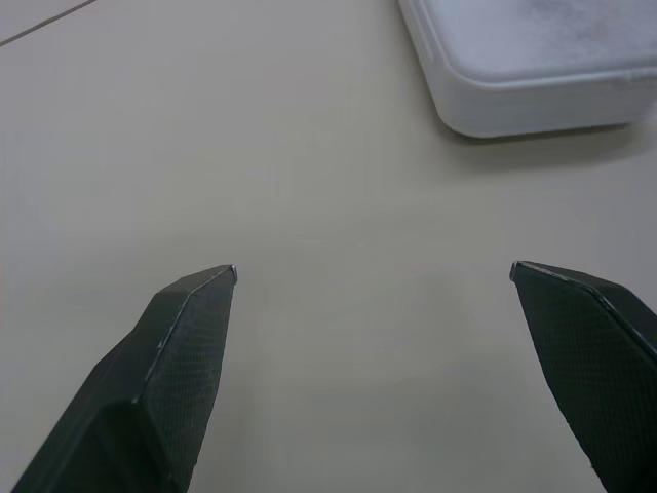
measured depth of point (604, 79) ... 124 mm
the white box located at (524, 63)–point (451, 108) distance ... 26 mm
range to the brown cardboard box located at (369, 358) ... not found
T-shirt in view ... no
